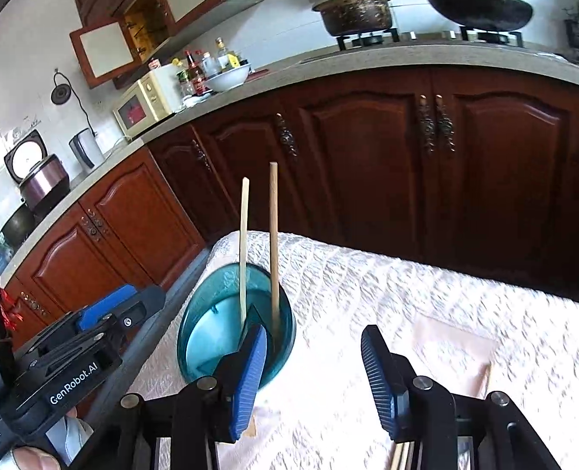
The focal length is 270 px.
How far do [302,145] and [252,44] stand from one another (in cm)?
83.0

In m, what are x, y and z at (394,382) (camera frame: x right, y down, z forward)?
(0.033, 0.047, 0.071)

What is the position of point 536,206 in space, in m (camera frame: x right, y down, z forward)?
(0.634, -0.100, 0.471)

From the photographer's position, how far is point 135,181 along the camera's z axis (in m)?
1.093

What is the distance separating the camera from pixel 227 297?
10.52 inches

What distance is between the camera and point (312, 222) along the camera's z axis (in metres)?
0.965

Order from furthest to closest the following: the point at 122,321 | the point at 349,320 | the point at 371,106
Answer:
the point at 371,106
the point at 349,320
the point at 122,321

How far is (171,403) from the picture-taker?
69 millimetres

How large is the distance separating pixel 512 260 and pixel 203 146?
114.4 centimetres

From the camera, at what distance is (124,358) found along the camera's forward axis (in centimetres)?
105.8

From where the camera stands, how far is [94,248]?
3.101 ft

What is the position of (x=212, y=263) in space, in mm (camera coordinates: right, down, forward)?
(-135, 48, 455)

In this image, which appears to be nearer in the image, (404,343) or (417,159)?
(404,343)

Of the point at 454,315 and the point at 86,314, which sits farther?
the point at 454,315

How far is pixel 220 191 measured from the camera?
3.569 ft

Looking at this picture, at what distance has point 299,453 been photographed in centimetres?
20.7

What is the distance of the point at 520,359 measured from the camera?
171mm

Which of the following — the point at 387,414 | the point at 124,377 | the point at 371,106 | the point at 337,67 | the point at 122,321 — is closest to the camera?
the point at 387,414

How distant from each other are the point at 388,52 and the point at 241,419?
638 millimetres

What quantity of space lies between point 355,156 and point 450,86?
330 mm

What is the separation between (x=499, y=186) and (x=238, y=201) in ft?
3.045

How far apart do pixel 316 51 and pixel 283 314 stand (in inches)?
47.12

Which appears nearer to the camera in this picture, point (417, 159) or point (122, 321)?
point (122, 321)
